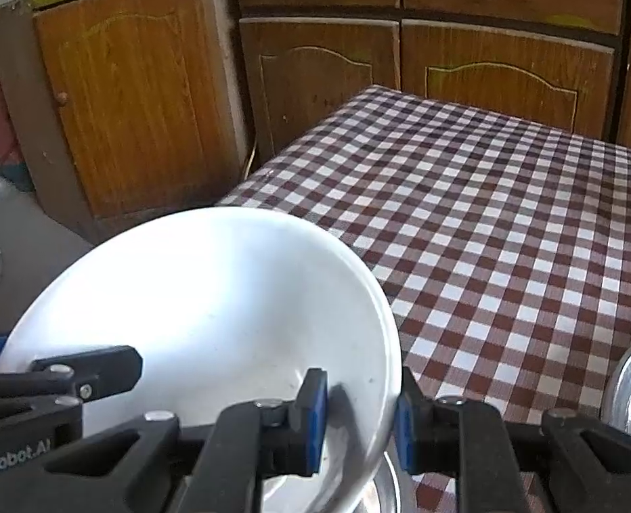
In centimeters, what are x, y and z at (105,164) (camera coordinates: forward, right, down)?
(110.6, -49.8, -21.4)

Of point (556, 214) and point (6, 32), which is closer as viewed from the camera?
point (556, 214)

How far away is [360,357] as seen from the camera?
0.139 metres

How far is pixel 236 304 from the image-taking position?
18.3cm

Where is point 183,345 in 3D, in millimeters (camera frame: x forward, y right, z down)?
(185, -50, 33)

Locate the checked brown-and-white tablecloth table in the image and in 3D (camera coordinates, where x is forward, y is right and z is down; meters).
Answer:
(520, 217), at (0.448, 0.193, -0.037)

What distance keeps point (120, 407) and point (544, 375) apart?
0.874 ft

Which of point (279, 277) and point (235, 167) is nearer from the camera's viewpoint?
point (279, 277)

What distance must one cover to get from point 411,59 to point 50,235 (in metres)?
1.137

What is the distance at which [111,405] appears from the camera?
0.173 m

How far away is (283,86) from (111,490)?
102.5 centimetres

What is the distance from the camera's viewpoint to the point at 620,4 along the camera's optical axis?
0.570 metres

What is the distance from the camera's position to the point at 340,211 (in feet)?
1.590

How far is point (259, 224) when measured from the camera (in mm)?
174

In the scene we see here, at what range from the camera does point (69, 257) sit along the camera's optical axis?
1.263m

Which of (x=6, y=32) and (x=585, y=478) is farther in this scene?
(x=6, y=32)

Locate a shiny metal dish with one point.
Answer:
(385, 495)

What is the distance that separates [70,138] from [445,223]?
94.0 centimetres

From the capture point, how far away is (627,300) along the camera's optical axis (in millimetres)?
348
